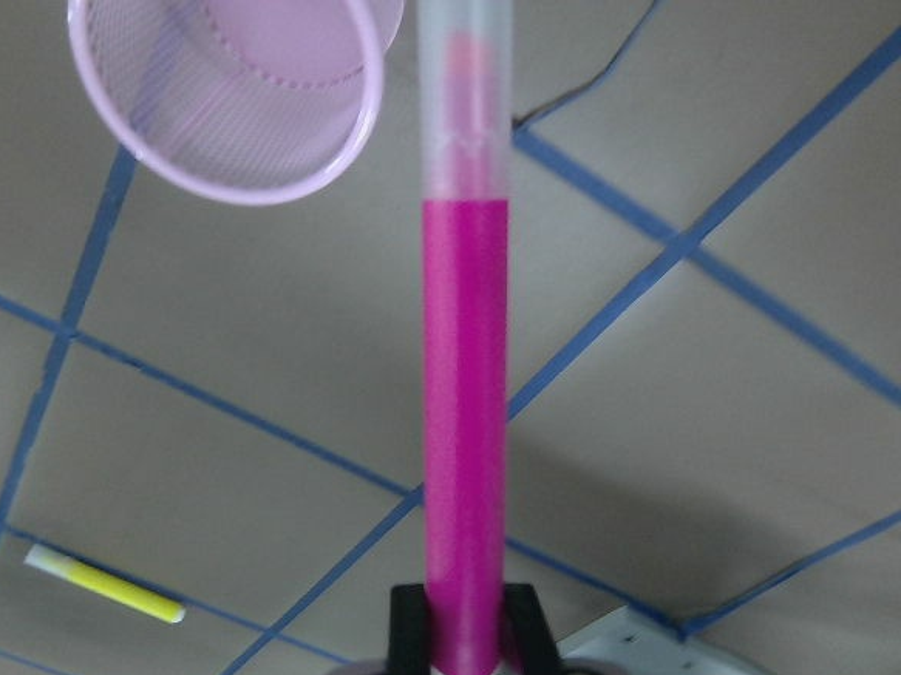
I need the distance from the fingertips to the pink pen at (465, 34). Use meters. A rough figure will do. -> 0.12 metres
